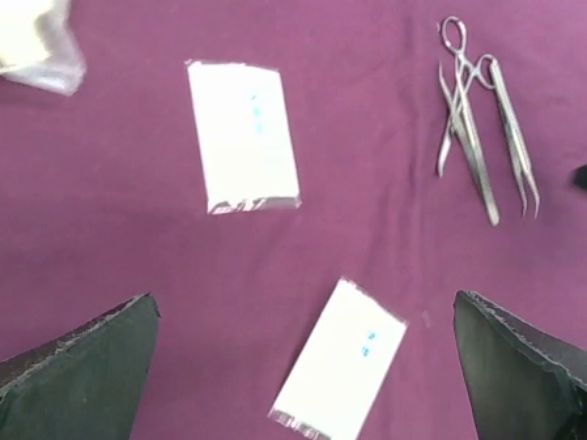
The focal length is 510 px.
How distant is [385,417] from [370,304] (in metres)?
0.059

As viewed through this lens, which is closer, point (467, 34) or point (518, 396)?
point (518, 396)

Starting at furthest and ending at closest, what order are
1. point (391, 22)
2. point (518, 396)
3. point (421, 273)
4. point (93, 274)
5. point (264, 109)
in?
1. point (391, 22)
2. point (421, 273)
3. point (264, 109)
4. point (93, 274)
5. point (518, 396)

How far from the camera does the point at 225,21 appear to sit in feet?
0.829

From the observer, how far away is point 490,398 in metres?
0.113

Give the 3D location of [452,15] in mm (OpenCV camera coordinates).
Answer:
(114, -147, 355)

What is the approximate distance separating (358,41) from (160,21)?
12.0 centimetres

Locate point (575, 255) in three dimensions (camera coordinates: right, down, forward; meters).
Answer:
(0.225, 0.028, 0.387)

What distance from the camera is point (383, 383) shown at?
264mm

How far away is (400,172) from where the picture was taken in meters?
0.299

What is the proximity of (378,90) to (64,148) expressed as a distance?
17.6cm

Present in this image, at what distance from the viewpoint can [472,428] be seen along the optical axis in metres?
0.293

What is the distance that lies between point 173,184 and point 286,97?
0.079 metres

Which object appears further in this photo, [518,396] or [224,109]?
[224,109]

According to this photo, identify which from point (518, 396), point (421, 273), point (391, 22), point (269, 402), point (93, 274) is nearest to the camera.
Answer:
point (518, 396)

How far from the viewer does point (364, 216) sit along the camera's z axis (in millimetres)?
278

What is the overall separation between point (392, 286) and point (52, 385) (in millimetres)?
210

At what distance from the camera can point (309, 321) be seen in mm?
248

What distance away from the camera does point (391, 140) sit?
0.299 metres

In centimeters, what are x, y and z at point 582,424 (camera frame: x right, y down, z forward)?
(4.4, 3.1, 7.3)

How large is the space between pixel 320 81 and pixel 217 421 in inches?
7.00

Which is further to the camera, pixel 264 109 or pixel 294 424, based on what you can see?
pixel 264 109

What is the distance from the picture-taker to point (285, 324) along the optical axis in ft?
0.790
